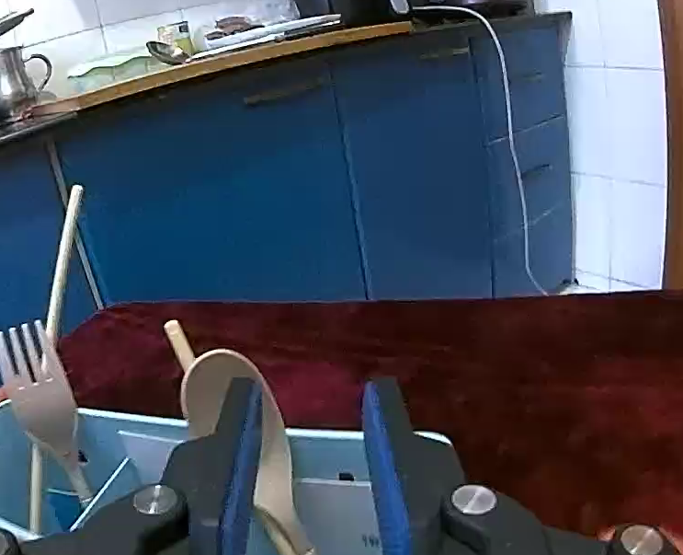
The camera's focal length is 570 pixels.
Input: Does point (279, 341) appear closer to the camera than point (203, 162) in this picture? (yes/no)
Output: yes
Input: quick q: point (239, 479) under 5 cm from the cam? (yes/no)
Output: no
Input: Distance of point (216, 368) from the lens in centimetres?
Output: about 15.8 cm
